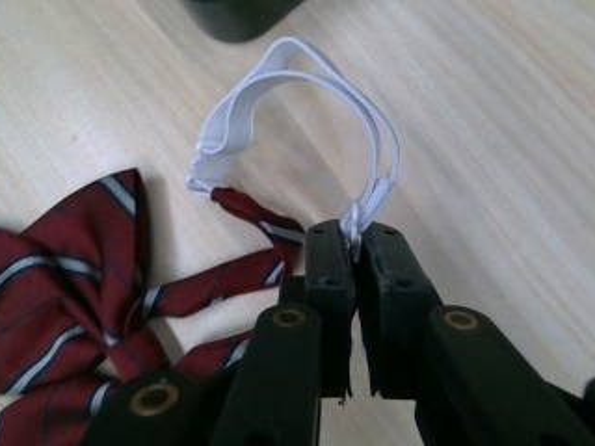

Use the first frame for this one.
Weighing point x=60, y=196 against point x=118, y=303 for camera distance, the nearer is point x=118, y=303.
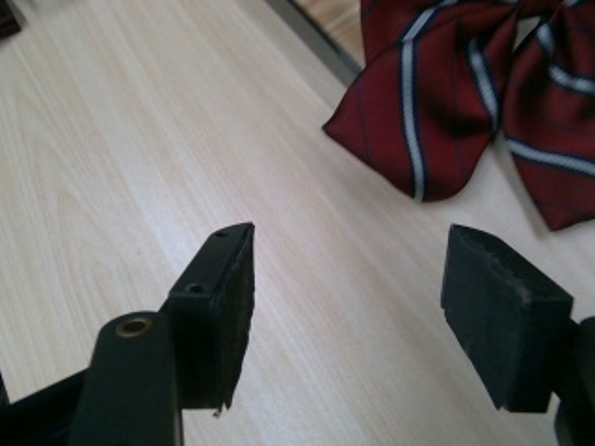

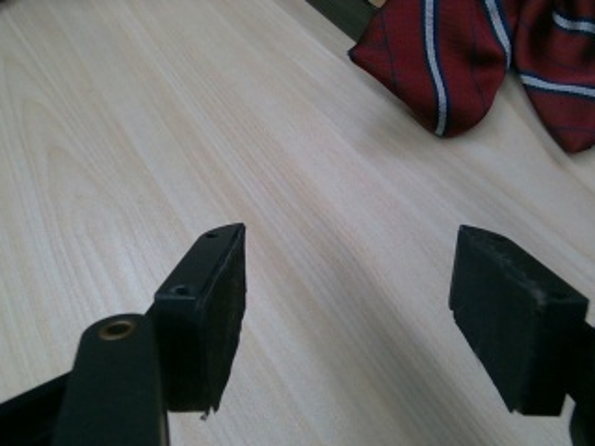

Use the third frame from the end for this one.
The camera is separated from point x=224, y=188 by 15.5 centimetres.
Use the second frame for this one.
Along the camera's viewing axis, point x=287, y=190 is 19.8 centimetres out.
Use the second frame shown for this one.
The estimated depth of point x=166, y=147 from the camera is 22.2 centimetres.
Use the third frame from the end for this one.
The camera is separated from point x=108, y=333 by 14.2 centimetres.
